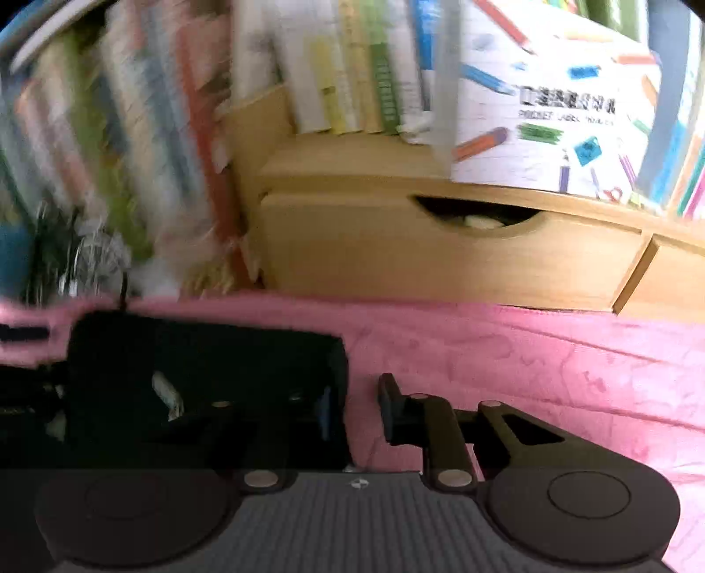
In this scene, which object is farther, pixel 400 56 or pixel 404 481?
pixel 400 56

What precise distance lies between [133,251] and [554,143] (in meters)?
0.308

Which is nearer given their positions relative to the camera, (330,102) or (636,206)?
(636,206)

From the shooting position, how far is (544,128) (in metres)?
0.129

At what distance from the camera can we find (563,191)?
0.491 feet

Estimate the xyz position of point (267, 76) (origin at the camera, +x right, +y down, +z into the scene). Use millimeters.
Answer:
(-52, -128, 150)

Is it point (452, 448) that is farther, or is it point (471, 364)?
point (471, 364)

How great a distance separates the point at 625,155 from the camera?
0.127 metres

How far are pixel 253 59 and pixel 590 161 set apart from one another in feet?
0.644

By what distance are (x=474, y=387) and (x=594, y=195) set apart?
0.441 ft

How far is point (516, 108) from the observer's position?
0.125 metres

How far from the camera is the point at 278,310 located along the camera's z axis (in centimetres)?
21.5

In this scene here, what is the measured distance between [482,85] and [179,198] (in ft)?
0.761

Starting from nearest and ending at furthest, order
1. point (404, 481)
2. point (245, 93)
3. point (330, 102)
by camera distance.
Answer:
point (404, 481)
point (245, 93)
point (330, 102)

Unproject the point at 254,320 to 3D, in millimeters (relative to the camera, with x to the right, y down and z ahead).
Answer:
(-68, 12, 208)

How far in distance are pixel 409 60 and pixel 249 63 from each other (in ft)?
0.328

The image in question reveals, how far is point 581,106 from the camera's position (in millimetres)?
116

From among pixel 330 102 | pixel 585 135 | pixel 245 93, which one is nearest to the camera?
pixel 585 135

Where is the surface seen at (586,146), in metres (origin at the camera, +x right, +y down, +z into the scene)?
(0.120, -0.082, 0.130)

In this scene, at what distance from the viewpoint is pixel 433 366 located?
19.3 centimetres

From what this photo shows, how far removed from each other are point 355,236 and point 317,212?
1.05 inches

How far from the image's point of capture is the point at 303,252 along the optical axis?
0.208 m

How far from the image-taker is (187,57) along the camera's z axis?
15.0cm
